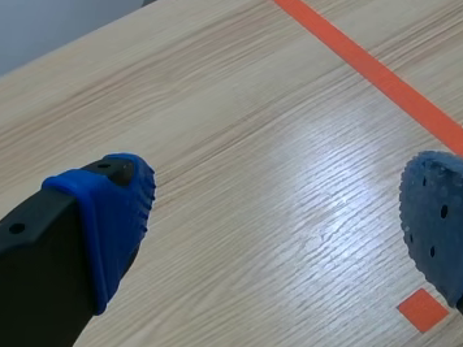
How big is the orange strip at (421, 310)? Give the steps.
Physical span: about 1.9 cm
Edges: (410, 322), (433, 299)
Span in pixels = sqrt((433 - 410)^2 + (322 - 299)^2) = 33 px
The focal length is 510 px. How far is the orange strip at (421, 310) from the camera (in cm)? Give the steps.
Distance = focal length * physical span / span in pixels = 510 * 1.9 / 33 = 29.4 cm
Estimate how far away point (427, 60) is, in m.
0.398
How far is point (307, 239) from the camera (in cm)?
32.3
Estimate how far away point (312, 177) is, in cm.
35.1
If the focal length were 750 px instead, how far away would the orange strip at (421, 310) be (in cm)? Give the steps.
Distance = focal length * physical span / span in pixels = 750 * 1.9 / 33 = 43.2 cm
